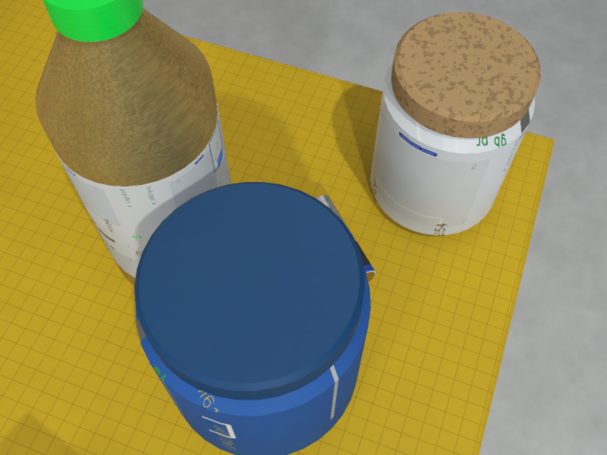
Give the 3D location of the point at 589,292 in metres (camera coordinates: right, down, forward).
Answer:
(0.465, 0.106, 1.112)

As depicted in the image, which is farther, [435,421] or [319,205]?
[435,421]

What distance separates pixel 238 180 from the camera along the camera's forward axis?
0.378m

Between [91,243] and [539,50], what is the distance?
122.7 cm

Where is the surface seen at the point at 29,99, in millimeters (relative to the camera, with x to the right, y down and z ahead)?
(-163, -76, 407)

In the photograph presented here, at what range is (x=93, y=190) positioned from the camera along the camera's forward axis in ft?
0.862

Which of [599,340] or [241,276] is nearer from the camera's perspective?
[241,276]

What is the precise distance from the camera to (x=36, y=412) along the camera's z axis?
31.5 cm

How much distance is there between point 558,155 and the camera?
4.090 ft

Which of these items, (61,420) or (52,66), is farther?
(61,420)

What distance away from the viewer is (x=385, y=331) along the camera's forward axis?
1.095 ft

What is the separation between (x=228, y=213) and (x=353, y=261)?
5.0 cm

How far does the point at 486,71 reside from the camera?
11.29 inches

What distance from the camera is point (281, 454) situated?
297 mm

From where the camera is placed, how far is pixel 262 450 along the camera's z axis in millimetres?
284

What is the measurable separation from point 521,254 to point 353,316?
156 millimetres

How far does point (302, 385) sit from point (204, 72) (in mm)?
119

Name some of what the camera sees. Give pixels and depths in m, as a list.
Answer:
- jar (451, 120): 0.278 m
